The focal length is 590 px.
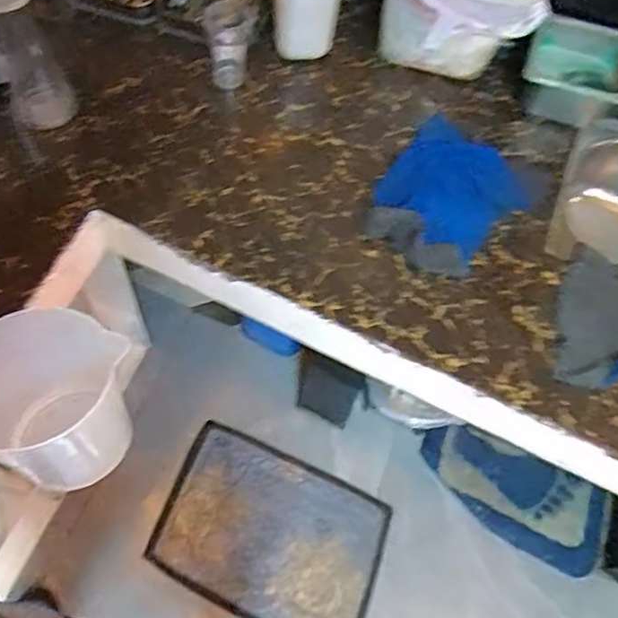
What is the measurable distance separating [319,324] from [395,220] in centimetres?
20.5

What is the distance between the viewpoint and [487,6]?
2.985 feet

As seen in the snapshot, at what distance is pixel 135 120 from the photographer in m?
0.97

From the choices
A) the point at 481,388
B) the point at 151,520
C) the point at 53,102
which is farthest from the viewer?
the point at 151,520

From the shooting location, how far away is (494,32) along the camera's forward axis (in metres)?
0.97

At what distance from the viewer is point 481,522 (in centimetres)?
148.7

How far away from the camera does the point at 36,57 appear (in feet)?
3.50

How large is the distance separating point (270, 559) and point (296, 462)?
218 mm

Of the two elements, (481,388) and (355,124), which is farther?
(355,124)

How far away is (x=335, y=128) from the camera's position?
0.99 m

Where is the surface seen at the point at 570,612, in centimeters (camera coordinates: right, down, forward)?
(54.1, 62.4, 143.2)

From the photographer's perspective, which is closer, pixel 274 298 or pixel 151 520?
pixel 274 298

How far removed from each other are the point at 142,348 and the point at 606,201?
108.4 centimetres

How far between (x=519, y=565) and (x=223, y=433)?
2.345 ft

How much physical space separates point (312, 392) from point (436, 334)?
2.389 ft

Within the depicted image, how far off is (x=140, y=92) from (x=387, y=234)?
0.51 meters

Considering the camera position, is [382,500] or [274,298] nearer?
[274,298]

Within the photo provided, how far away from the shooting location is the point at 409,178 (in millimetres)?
957

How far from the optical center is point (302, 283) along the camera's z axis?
86.2 centimetres

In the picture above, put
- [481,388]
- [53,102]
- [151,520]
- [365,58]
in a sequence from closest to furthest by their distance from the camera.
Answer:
[481,388], [53,102], [365,58], [151,520]

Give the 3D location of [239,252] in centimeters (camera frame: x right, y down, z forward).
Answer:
(-10.6, -8.7, 87.4)

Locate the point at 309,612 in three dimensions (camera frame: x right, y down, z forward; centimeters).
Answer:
(-0.8, 63.5, 138.0)

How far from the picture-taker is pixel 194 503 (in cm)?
142.8
